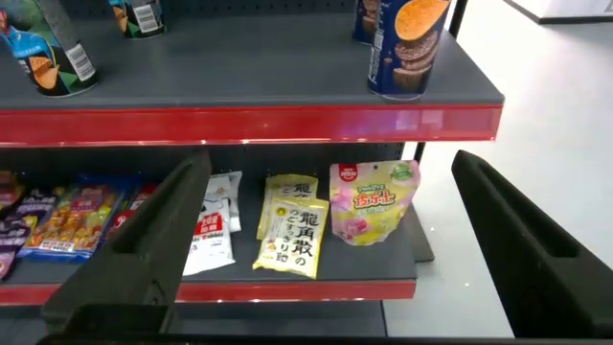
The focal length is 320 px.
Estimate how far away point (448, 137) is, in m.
0.344
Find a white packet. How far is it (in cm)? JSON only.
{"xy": [212, 235], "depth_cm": 67.7}
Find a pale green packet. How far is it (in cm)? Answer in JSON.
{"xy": [373, 200], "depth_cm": 61.4}
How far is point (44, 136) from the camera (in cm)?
34.9
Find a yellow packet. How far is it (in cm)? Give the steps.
Pixel: (291, 230)
Opposite edges: (268, 226), (322, 235)
Size in the image = √((322 − 268)² + (235 − 226)²) = 55 px
Real size ≈ 12.0 cm
Depth = focal length × real size ÷ size in the image = 320 × 12.0 ÷ 55 = 69.8 cm
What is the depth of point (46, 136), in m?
0.349
